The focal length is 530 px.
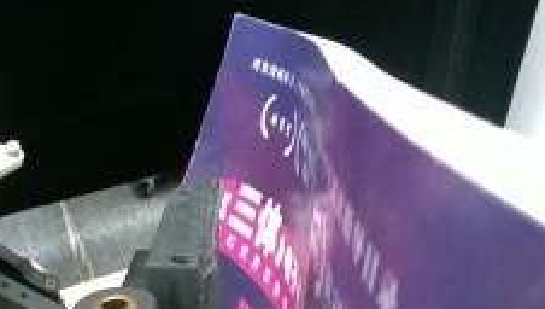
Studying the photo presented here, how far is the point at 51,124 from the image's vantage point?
49.97 inches

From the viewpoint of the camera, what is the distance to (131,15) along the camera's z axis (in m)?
1.25

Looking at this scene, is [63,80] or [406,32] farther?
[406,32]

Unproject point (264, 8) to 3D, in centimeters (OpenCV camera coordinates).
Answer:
(-2.5, -38.8, 143.0)

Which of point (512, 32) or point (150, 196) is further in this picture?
point (150, 196)

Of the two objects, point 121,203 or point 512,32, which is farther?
point 121,203

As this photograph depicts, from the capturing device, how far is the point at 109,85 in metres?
1.30

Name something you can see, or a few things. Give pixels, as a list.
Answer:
- purple cover [406, 307]

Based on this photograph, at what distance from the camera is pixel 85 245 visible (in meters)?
1.43

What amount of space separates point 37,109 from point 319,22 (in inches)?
31.89

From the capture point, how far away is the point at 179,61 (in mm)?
1377

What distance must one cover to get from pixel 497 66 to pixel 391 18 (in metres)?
0.34

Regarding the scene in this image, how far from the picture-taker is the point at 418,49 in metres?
1.57

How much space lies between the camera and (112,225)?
150.6 centimetres

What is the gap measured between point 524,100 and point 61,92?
4.469 ft

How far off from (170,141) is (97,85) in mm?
277

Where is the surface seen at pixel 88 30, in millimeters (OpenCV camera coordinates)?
(-428, -286, 1207)

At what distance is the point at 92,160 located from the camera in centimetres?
137.8
